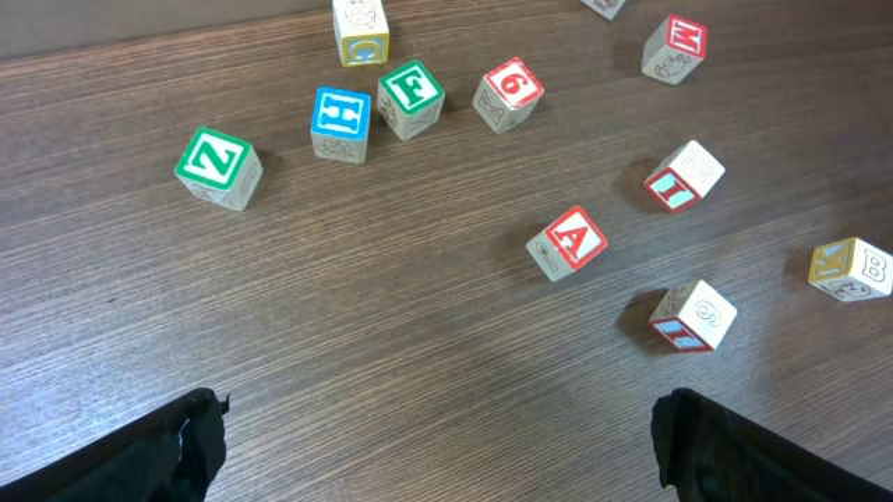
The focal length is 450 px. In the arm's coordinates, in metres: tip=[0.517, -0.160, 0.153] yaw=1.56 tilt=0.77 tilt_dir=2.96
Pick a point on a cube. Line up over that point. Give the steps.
Cube: at (568, 240)
Spot straight below the gripper: (398, 398)
Error right in the image ≈ 0.091 m
Error up in the image ≈ 0.087 m
Image right, in the arm's axes = (cos(yaw), sin(yaw)) = (cos(1.56), sin(1.56)) = (0.011, 1.000)
Image up, in the arm's axes = (-sin(yaw), cos(yaw)) = (-1.000, 0.011)
Move = error right × image right + error up × image up = 0.091 × (0.011, 1.000) + 0.087 × (-1.000, 0.011) = (-0.086, 0.092) m
New position = tip + move = (0.517, -0.160) + (-0.086, 0.092) = (0.431, -0.068) m
Distance to move = √((-0.086)² + 0.092²) = 0.126 m
Already lined up (within 0.02 m)? 0.126 ≥ 0.02, so no
